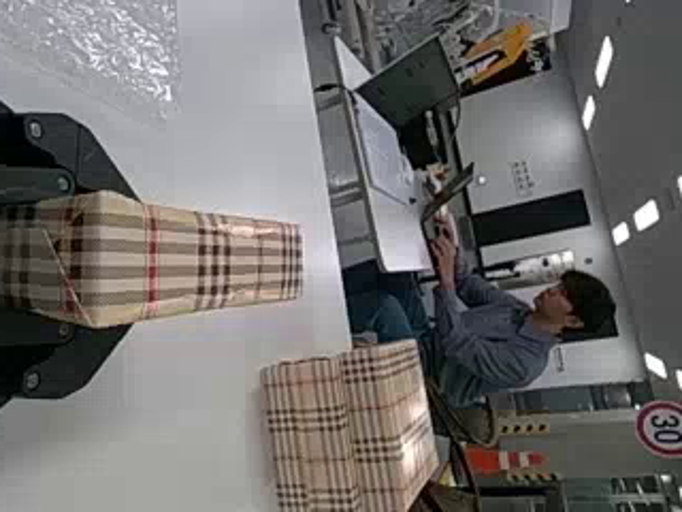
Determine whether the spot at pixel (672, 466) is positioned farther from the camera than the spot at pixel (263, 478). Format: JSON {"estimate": true}
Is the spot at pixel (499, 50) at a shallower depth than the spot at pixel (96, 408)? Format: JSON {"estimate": false}
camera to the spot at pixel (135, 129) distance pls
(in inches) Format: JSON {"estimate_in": 10.6}
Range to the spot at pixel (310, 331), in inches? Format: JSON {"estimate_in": 16.7}
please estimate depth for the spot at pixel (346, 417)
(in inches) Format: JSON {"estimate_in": 12.0}
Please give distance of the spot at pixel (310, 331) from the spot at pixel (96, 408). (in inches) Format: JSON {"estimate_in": 9.1}
